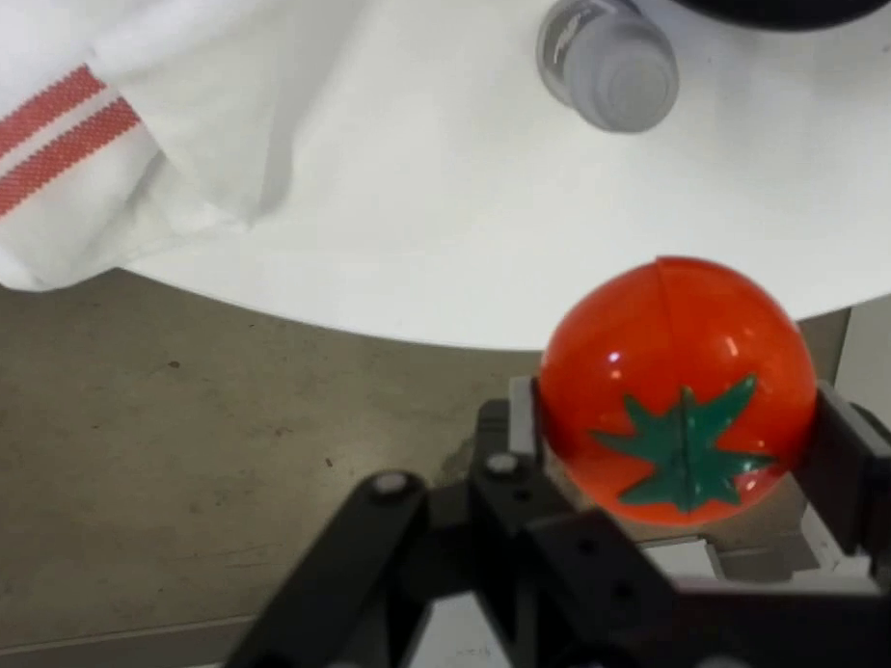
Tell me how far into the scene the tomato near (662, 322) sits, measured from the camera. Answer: 139 mm.
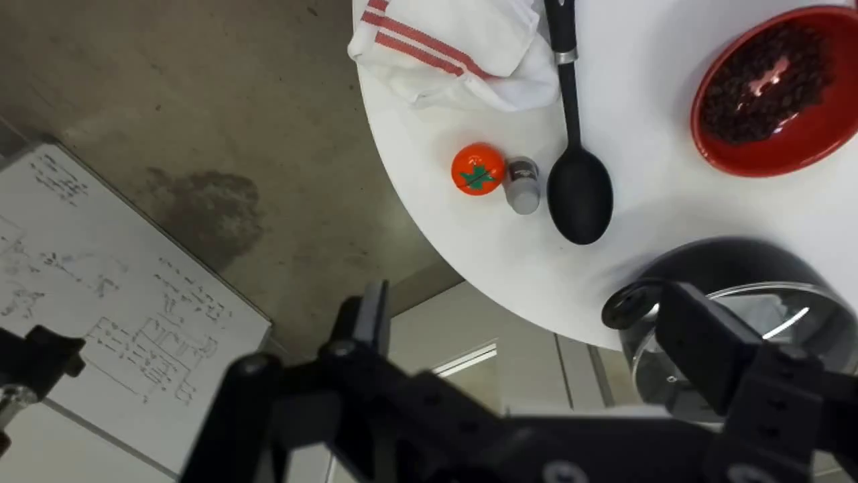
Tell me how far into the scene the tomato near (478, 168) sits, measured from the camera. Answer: 537 mm.
